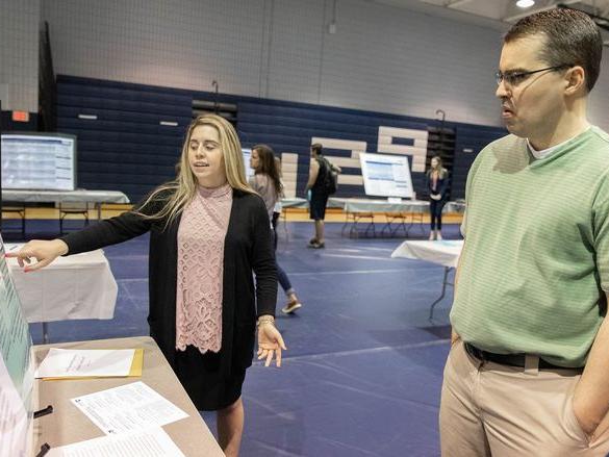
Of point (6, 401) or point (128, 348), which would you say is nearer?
point (6, 401)

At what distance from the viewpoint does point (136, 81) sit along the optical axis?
35.3 ft

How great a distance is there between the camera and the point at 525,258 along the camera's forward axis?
1204mm

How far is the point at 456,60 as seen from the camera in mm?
14143

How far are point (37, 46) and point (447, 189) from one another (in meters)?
7.76

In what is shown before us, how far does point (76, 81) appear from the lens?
9988 millimetres

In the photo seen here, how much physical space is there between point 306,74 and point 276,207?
6.93 metres

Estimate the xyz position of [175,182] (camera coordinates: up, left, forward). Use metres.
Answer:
(0.18, 0.50, 1.96)

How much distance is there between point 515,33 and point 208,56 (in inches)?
434

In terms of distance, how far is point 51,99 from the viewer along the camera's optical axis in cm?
1024

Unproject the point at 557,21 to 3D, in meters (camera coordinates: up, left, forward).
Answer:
(0.45, -0.55, 1.12)

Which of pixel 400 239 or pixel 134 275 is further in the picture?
pixel 400 239

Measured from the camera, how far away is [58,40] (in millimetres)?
9999

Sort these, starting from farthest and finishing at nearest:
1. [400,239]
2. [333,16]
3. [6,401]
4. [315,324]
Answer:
1. [333,16]
2. [400,239]
3. [315,324]
4. [6,401]

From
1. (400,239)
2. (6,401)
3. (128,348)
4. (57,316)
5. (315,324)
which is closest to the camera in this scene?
(6,401)

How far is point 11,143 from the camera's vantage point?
607 cm

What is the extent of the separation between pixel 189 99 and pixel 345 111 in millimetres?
3883

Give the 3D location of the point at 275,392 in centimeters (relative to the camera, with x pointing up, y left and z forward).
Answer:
(-98, 17, 303)

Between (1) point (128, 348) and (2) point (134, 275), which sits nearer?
(1) point (128, 348)

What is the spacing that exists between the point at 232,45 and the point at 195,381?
1084 cm

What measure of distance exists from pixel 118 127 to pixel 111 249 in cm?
456

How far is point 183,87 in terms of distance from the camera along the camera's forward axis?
11200mm

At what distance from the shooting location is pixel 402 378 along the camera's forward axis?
337 cm
